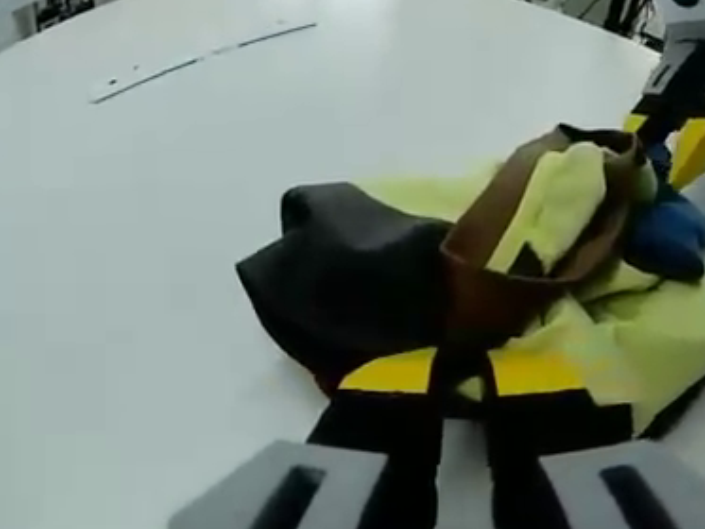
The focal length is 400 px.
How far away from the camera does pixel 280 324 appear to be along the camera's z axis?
0.117 meters

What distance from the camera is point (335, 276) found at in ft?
0.380

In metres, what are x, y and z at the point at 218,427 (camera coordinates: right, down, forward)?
(-0.057, 0.067, 0.146)

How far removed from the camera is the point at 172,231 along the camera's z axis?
212mm

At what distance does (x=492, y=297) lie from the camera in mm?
111

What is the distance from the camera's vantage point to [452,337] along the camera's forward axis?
116mm

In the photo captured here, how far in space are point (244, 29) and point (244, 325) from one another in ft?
1.362

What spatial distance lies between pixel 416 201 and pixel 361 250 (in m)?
0.060

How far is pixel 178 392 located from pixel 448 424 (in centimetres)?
11.1

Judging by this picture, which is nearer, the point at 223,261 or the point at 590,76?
the point at 223,261

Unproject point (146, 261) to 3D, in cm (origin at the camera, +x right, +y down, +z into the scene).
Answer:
(-11.4, 0.4, 19.9)

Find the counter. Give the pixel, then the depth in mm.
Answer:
[118,233], 212 mm

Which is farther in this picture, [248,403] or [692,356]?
[248,403]

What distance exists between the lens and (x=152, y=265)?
0.646ft

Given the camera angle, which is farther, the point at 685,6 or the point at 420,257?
the point at 685,6

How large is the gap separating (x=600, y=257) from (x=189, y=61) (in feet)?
1.390

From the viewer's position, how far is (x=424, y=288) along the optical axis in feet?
0.378

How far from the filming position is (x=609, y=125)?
0.282 m
